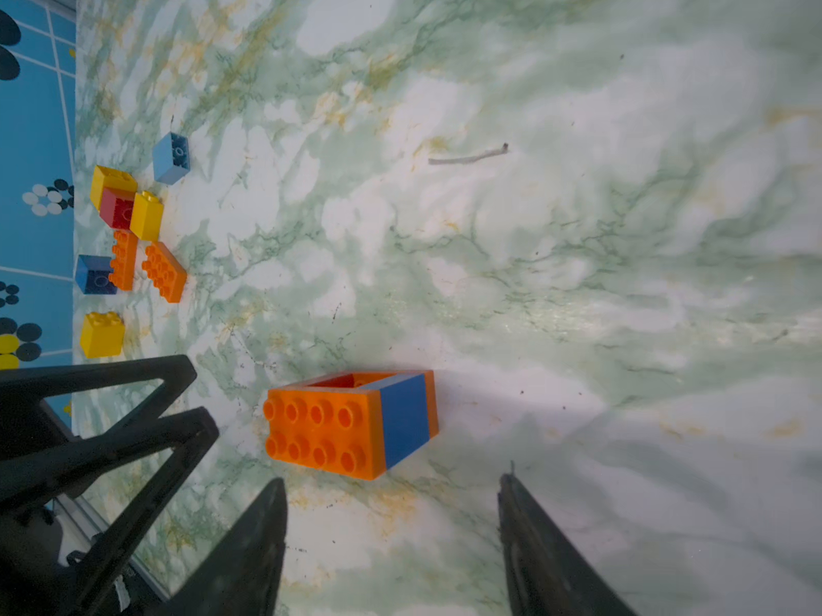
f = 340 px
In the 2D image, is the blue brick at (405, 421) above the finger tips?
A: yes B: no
A
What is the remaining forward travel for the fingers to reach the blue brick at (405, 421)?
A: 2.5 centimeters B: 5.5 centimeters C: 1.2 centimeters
B
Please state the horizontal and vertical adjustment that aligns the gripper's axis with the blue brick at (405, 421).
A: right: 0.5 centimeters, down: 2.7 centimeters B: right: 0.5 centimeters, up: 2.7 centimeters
A
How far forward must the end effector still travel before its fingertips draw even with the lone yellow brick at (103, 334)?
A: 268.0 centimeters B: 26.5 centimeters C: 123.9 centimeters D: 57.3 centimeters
B
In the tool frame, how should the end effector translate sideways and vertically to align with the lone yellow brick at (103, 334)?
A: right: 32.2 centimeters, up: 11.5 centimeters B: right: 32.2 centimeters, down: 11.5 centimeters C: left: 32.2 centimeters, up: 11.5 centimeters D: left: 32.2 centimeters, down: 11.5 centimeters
D
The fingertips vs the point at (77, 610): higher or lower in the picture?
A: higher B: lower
A
